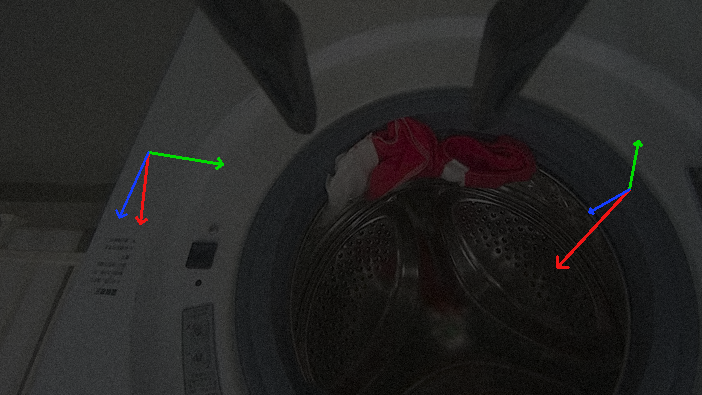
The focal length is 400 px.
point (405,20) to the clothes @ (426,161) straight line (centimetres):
14.3
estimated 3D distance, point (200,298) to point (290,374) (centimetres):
9.1
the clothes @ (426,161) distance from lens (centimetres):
36.7
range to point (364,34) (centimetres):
38.3
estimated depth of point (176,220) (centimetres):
33.9
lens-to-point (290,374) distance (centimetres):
27.2
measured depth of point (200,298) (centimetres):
30.8
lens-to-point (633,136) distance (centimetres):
28.9
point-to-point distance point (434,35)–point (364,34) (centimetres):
6.9
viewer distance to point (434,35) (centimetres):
37.8
